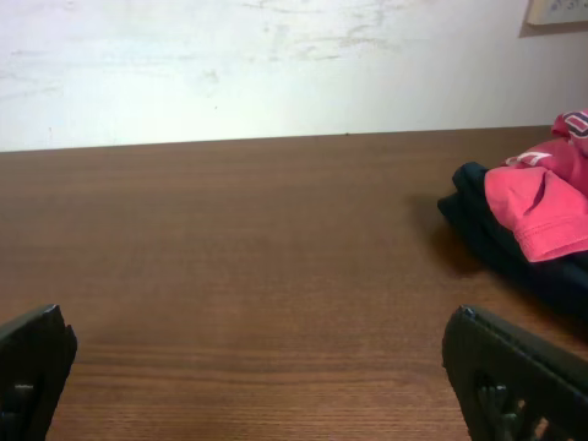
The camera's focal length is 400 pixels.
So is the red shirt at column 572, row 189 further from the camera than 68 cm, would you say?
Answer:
no
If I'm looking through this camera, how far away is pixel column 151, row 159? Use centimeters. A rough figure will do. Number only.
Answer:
56
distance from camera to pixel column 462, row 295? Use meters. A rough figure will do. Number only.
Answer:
0.34
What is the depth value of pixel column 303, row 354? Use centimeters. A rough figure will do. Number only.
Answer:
29
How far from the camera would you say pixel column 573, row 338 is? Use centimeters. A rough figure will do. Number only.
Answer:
30
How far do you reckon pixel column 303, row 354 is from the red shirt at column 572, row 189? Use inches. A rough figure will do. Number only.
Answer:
9
